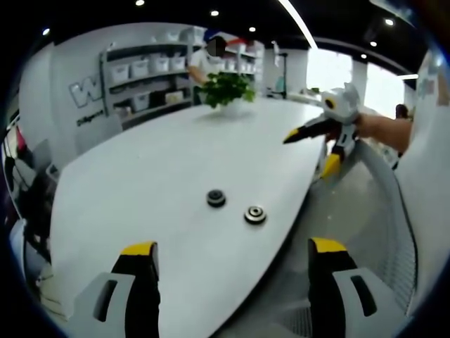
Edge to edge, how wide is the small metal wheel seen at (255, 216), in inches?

1.7

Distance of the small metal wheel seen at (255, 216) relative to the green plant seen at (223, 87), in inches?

30.3

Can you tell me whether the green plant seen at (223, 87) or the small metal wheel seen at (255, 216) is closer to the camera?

small metal wheel

